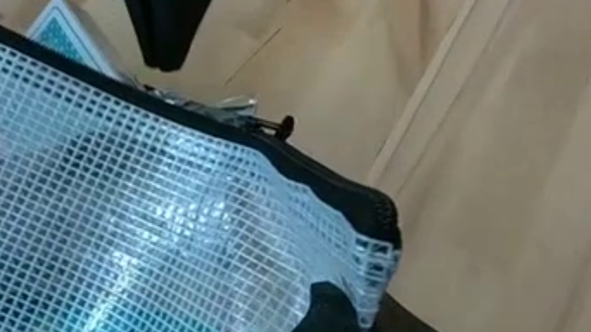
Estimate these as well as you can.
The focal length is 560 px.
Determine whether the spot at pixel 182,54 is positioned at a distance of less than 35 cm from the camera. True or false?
true
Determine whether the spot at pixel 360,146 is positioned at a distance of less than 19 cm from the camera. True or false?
false
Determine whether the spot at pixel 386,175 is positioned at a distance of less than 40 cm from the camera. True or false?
true
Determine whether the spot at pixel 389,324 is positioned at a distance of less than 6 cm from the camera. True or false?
false
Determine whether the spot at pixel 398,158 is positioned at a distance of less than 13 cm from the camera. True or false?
false
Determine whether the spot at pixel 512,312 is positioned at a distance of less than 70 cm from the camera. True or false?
true
